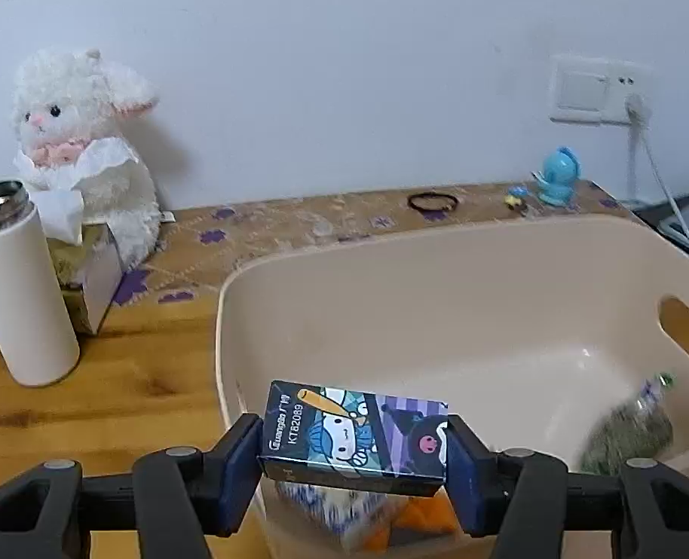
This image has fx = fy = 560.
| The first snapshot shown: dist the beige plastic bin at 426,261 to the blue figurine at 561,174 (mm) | 375 |
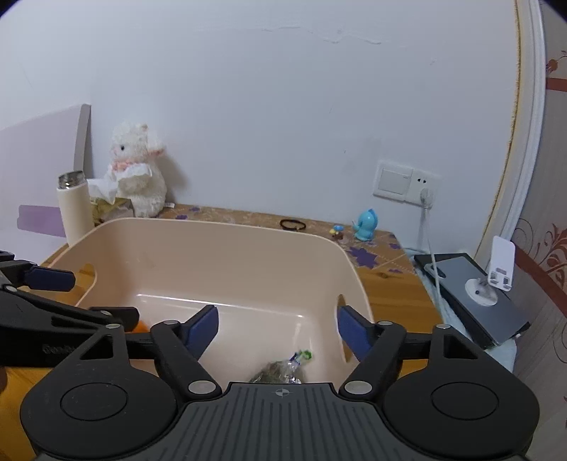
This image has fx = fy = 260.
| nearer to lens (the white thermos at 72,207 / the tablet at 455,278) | white thermos |
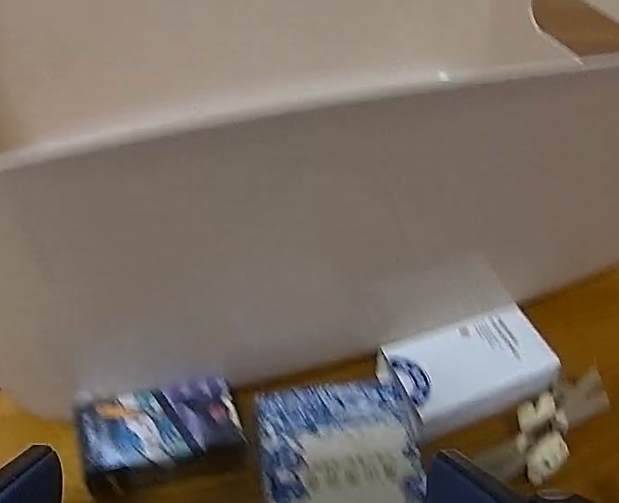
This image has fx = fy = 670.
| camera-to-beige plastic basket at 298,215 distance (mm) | 165 |
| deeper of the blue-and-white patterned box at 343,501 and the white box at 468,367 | white box |
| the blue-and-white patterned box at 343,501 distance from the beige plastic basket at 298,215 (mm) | 79 |
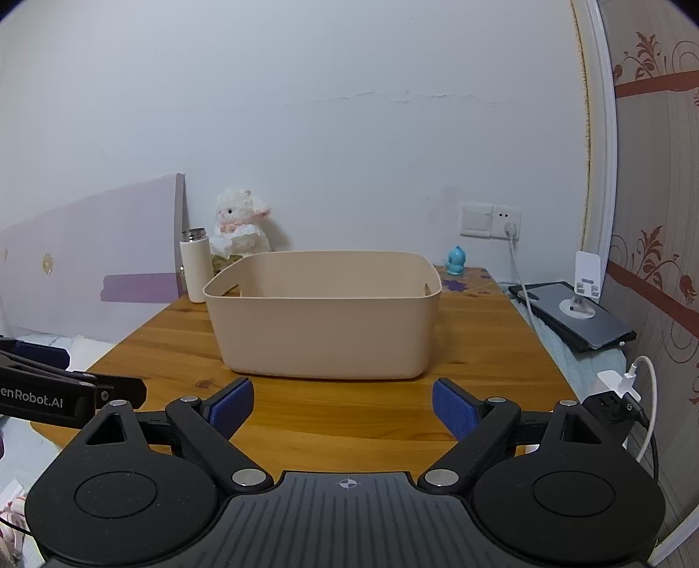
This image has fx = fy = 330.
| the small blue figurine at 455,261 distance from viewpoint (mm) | 755 |
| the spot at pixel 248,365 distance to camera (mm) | 391 |
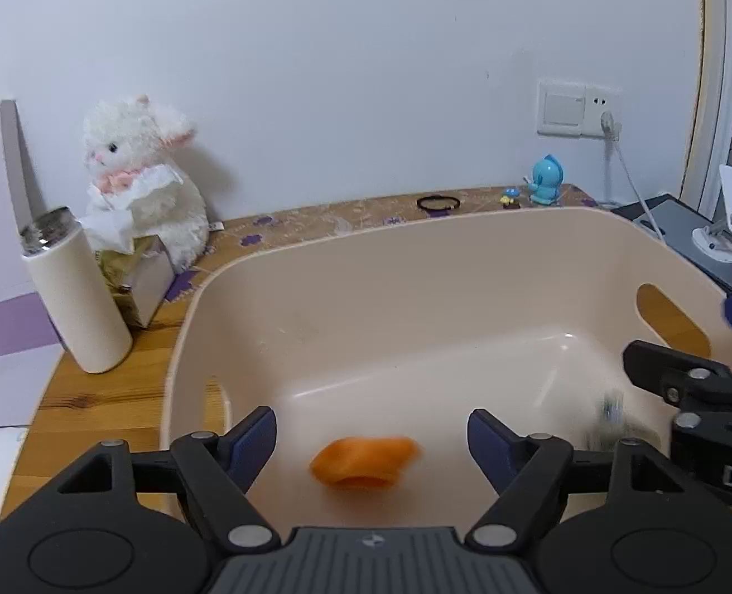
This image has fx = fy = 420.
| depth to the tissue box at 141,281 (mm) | 386 |
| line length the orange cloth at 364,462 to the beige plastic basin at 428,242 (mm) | 144 |
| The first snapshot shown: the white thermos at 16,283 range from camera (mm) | 345 |
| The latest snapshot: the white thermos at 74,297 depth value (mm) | 293 |
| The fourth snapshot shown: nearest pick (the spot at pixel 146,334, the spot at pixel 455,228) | spot at pixel 146,334 |
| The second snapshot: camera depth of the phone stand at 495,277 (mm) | 417 |
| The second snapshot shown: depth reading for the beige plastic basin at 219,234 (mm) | 300 |
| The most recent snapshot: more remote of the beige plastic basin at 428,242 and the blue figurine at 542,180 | blue figurine |
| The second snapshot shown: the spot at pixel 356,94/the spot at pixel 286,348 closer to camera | spot at pixel 286,348 |
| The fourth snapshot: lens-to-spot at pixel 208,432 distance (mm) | 72 |
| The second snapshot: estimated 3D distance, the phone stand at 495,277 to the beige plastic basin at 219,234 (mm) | 535 |
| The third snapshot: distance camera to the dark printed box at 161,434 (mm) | 189 |
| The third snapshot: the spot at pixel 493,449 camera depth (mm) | 207 |
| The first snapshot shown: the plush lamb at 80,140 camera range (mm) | 481 |
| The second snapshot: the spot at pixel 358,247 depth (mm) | 542 |
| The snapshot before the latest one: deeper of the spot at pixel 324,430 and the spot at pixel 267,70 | spot at pixel 267,70 |
